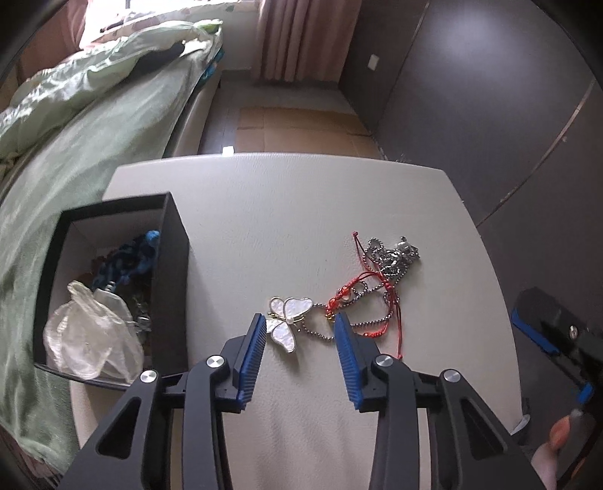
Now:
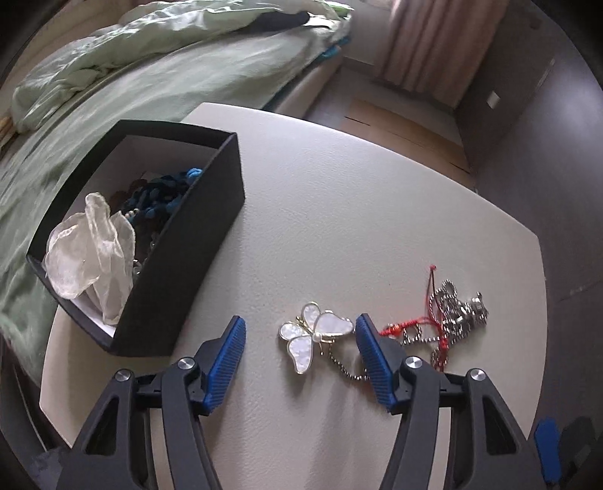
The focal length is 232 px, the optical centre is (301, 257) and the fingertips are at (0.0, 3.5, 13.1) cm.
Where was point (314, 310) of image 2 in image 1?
[278, 302]
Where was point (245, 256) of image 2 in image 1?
[208, 284]
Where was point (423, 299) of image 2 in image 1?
[357, 259]
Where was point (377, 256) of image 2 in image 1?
[308, 242]
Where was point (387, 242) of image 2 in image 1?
[312, 228]
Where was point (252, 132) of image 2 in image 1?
[172, 182]
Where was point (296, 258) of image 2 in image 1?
[247, 269]
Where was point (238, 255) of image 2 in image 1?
[202, 286]
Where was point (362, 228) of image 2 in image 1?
[288, 225]
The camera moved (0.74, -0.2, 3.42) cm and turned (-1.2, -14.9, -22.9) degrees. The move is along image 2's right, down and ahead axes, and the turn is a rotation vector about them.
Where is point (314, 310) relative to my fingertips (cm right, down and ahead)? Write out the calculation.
Same point in image 1: (278, 302)
Lens distortion: small
Without the rotation = (278, 302) rotated by (1.2, 14.9, 22.9) degrees = (322, 297)
Shift in y = 297 - 310 = -13 px
Pixels from centre = 297 - 257 = 40 px
Depth = (focal length * move down - pixels from centre * move ahead) / shift = (232 * (-0.2) - 40 * 3.42) / (-13) = (-46.4 - 136.8) / (-13) = -183.2 / (-13) = 14.1 cm
Right of the camera = (x - centre x) * depth / focal length = (314 - 301) * 14.1 / 232 = 0.8 cm
Down from the camera = (y - centre y) * depth / focal length = (310 - 257) * 14.1 / 232 = 3.2 cm
From the fingertips = (right, down, depth) - fingertips = (0.8, 3.2, 14.1) - (0.0, 3.5, 13.1) = (0.8, -0.3, 1.0) cm
Between the fingers? maybe
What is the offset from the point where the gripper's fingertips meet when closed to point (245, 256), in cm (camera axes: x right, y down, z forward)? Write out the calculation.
Same point in image 1: (208, 284)
Lens distortion: too large to triangulate
Depth ~ 14.1 cm
Right of the camera = (x - centre x) * depth / focal length = (245 - 301) * 14.1 / 232 = -3.4 cm
Down from the camera = (y - centre y) * depth / focal length = (256 - 257) * 14.1 / 232 = -0.1 cm
From the fingertips = (right, down, depth) - fingertips = (-3.4, -0.1, 14.1) - (0.0, 3.5, 13.1) = (-3.4, -3.6, 1.0) cm
Between the fingers? no
